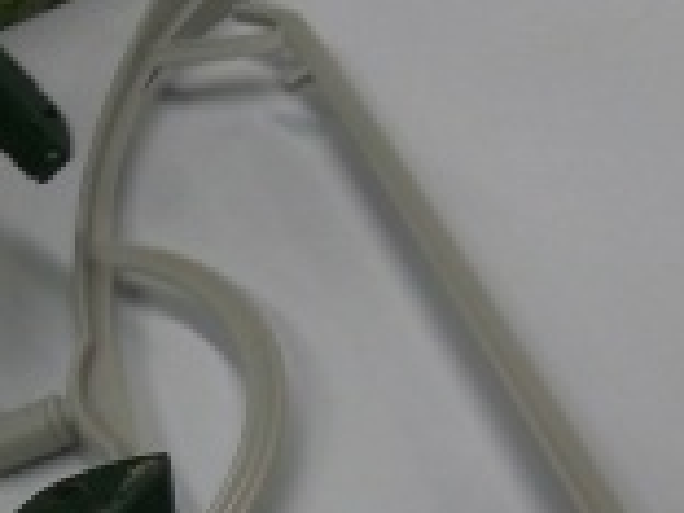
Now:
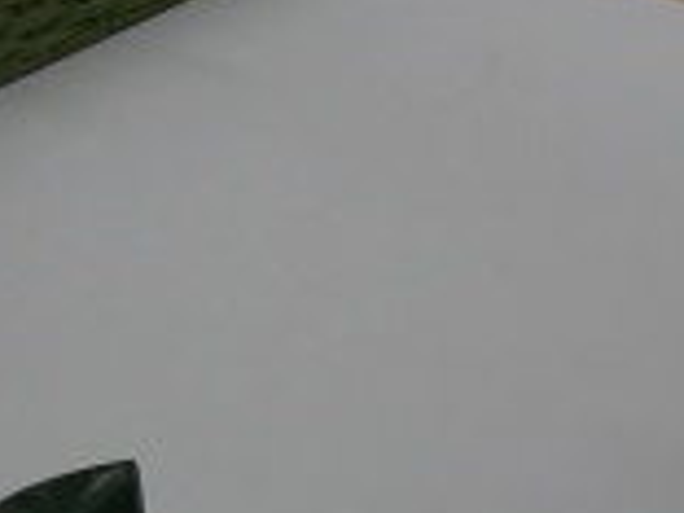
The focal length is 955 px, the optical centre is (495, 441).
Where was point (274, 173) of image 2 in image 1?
[432, 84]
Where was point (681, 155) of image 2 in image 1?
out of view
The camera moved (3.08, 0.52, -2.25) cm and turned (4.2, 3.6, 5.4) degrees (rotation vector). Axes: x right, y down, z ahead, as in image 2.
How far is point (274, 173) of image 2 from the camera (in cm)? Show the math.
Same point in image 1: (432, 84)
Lens distortion: small
Corrected for the turn = (432, 84) rotated by (-4.2, -3.6, -5.4) degrees = (344, 170)
Parallax in x = 344 − 274 = 70 px
Pixels from centre = 344 − 495 = -151 px
Depth = (focal length × move right − pixels from centre × move ahead) ÷ parallax = (955 × 3.08 − (-151) × (-2.25)) ÷ 70 = (2941.4 − 339.75) ÷ 70 = 2601.65 ÷ 70 = 37.2 cm
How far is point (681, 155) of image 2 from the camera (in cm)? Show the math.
Same point in image 1: out of view, so can't triangulate
Depth by eye ≈ 35.7 cm
